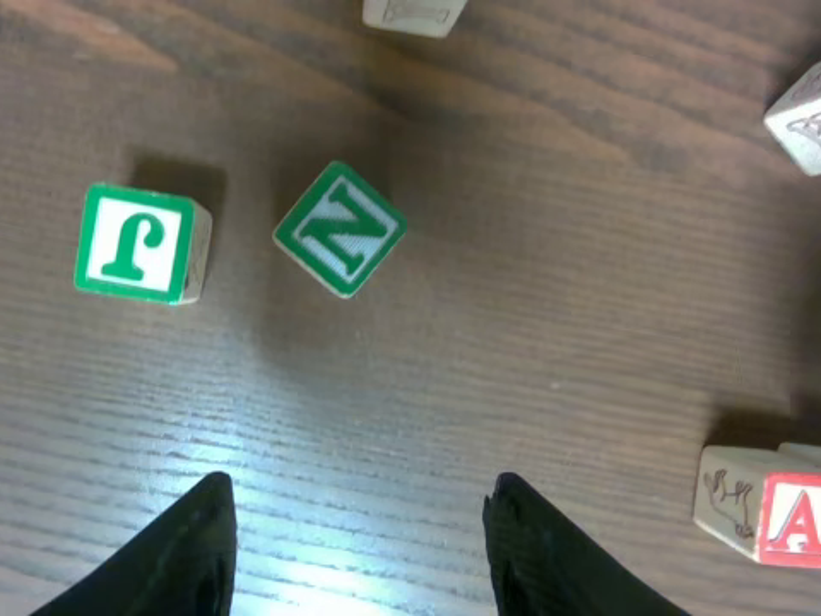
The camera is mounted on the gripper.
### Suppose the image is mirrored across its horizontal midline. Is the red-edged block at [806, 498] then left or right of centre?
Right.

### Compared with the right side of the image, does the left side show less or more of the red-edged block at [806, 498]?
Less.

